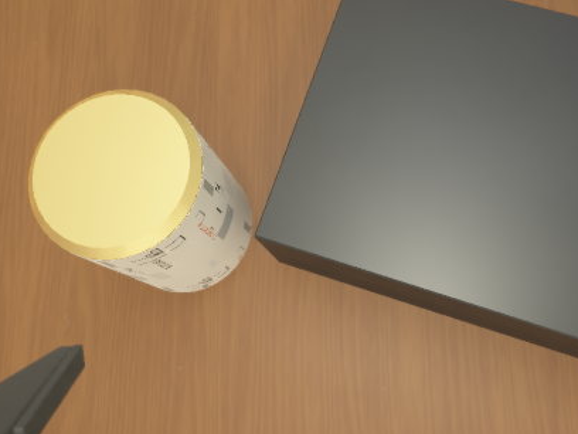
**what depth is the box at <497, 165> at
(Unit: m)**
0.300 metres.

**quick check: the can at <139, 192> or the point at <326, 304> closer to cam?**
The can at <139, 192>.

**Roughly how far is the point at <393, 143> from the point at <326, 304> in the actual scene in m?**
0.103 metres.

